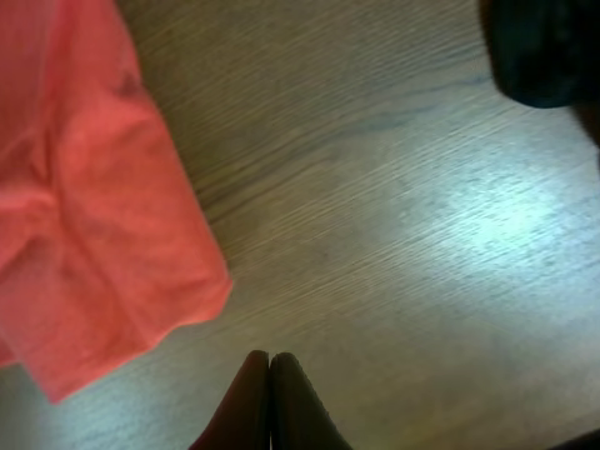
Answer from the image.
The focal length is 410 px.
### What's the depth of point x=26, y=29 in this frame? A rough figure will do. Reply in plain English.
The distance from the camera to point x=26, y=29 is 186 millimeters.

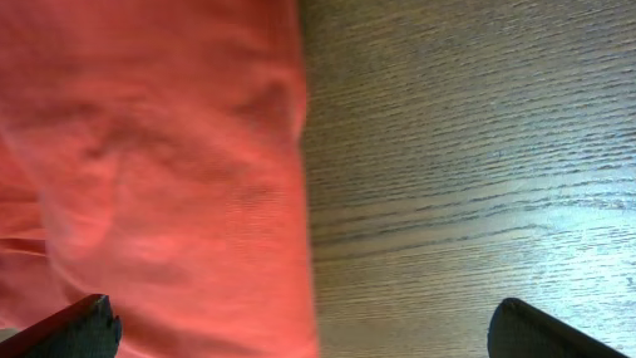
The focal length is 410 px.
### What's the depth of point x=427, y=96 in this frame? A rough figure will do. Reply in plain English.
The distance from the camera to point x=427, y=96 is 165 millimeters.

